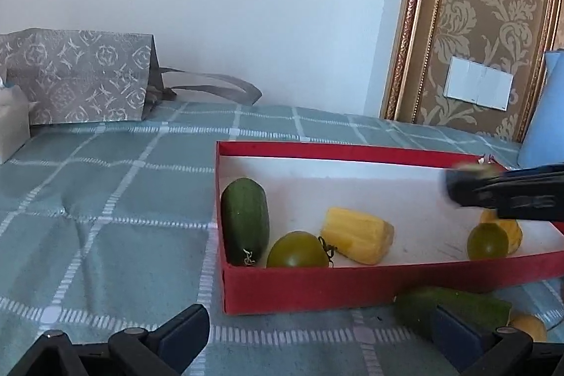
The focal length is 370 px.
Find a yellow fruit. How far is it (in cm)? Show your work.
Pixel: (362, 237)
Edge pixels: (323, 225), (390, 247)
Size in pixels = √((390 - 323)² + (247 - 225)²) = 71 px
Real size ≈ 4.9 cm
Depth = focal length × real size / size in pixels = 370 × 4.9 / 71 = 25.5 cm
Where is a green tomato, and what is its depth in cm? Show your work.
Pixel: (299, 248)
Edge pixels: (271, 249), (323, 249)
Size in pixels = 323 - 271 = 52 px
Real size ≈ 3.0 cm
Depth = focal length × real size / size in pixels = 370 × 3.0 / 52 = 21.3 cm
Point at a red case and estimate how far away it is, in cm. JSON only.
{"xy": [252, 291], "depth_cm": 18.7}
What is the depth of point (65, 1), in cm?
54.3
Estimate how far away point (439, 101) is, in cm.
73.2
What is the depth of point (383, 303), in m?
0.218
